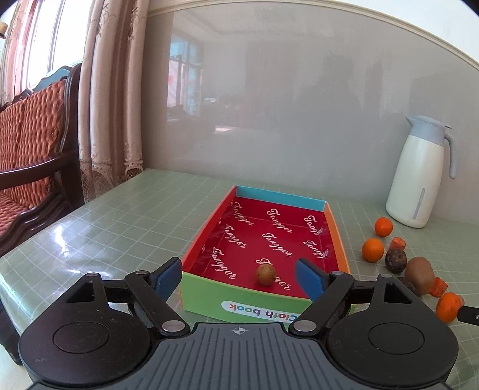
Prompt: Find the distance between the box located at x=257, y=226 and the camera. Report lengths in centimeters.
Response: About 38.5 cm.

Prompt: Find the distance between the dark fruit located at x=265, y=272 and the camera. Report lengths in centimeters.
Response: About 24.7 cm.

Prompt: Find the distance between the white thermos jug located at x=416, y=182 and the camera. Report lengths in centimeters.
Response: About 39.2 cm.

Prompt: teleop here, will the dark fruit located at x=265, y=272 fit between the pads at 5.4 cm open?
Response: Yes.

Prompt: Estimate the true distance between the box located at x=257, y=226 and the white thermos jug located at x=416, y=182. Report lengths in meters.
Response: About 0.387 m.

